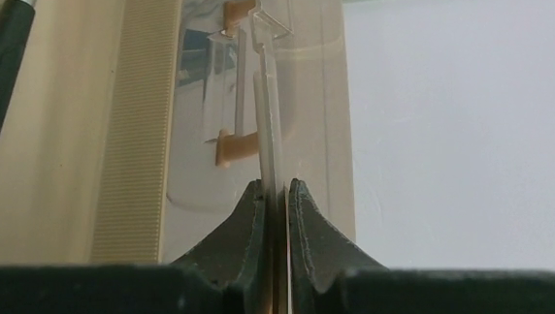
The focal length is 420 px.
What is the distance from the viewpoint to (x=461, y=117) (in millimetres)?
612

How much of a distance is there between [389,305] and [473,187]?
608mm

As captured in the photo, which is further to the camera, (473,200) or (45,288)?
(473,200)

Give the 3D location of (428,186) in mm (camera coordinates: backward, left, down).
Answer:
(-591, -213, 42)

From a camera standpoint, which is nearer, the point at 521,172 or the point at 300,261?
the point at 300,261

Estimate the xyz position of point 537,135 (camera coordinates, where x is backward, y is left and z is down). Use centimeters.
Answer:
(-58.3, -36.6, -3.1)

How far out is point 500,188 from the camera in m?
0.572

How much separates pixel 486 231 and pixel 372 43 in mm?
334

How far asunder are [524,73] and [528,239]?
24.5 cm

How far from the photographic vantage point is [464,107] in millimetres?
616

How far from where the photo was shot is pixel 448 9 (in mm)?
666

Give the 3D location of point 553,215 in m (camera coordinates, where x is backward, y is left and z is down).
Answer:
(-0.549, -0.364, 0.077)

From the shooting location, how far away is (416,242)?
1.874ft

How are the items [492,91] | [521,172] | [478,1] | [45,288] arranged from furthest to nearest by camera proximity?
[478,1], [492,91], [521,172], [45,288]

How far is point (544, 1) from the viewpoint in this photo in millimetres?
634

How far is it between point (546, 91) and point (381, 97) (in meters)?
0.234

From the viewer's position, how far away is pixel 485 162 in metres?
0.586

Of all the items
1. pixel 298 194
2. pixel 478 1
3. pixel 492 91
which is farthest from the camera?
pixel 478 1

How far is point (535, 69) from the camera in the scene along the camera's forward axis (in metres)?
0.609

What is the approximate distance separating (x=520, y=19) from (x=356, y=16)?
0.830 ft

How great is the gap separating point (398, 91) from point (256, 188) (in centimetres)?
56.0

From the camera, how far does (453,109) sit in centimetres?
61.8

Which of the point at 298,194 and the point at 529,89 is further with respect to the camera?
the point at 529,89
